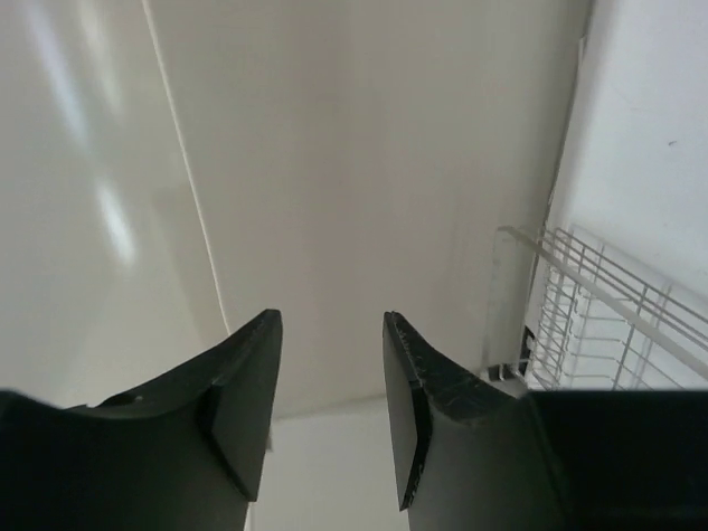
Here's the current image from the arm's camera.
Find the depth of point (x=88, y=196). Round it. about 59 cm
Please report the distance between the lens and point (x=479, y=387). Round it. about 8 cm
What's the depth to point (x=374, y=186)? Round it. about 63 cm
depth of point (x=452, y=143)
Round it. about 62 cm
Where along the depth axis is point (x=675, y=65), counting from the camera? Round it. about 45 cm
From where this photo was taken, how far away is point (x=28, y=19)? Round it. about 48 cm
